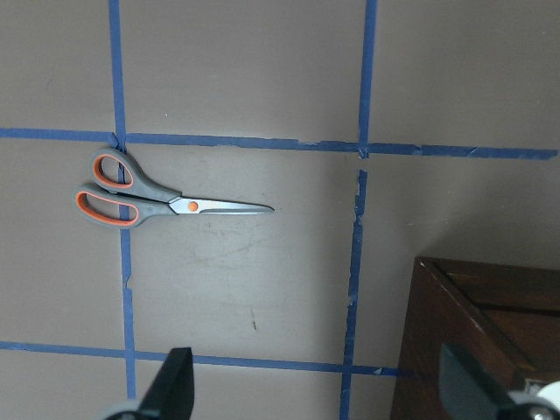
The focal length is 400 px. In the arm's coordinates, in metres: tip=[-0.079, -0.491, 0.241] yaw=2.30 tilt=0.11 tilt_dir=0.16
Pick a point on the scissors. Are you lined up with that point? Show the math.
Scissors: at (150, 200)
Spot straight below the gripper: (309, 219)
Gap right in the image: about -0.162 m
Gap up in the image: about 0.019 m
Image right, in the arm's axes = (cos(yaw), sin(yaw)) = (cos(2.30), sin(2.30)) = (-0.666, 0.746)
Image up, in the arm's axes = (-sin(yaw), cos(yaw)) = (-0.746, -0.666)
Move = gap right * image right + gap up * image up = -0.162 * (-0.666, 0.746) + 0.019 * (-0.746, -0.666) = (0.094, -0.134) m
New position = tip + move = (-0.079, -0.491) + (0.094, -0.134) = (0.015, -0.625) m
Length of the move = sqrt(0.094^2 + (-0.134)^2) = 0.164 m
Lined up (within 0.02 m)? 0.164 >= 0.02, so no
